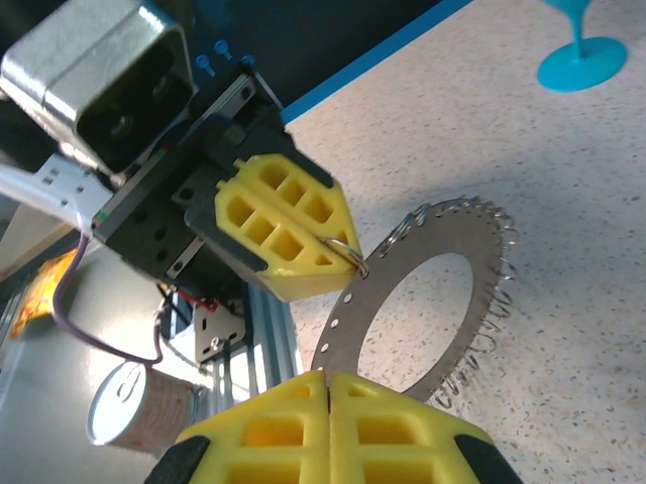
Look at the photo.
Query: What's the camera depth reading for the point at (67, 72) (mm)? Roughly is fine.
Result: 97
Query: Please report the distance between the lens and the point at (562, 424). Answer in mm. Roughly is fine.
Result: 237
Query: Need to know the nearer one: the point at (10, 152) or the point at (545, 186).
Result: point at (10, 152)
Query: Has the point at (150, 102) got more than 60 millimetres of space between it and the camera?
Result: yes
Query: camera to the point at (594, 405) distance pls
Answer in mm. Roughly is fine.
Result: 234
